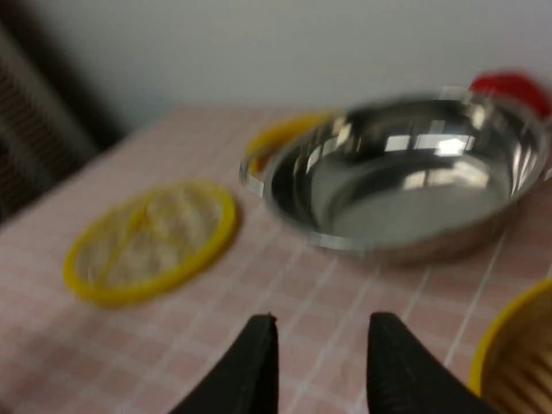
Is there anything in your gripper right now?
No, my gripper's fingers are open and there is nothing between them.
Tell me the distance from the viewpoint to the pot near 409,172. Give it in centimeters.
About 48.4 cm from the camera.
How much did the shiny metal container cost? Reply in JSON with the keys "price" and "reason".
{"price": null, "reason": "The price can't be told from the photo."}
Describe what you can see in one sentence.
A shiny metal bowl-like container sits on a pale pinkish checked surface, with a round yellow-rimmed item to its left, other yellow and red items partly in view, and two dark gripper fingers at the bottom.
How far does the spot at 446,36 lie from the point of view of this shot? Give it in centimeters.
Roughly 53.8 cm.
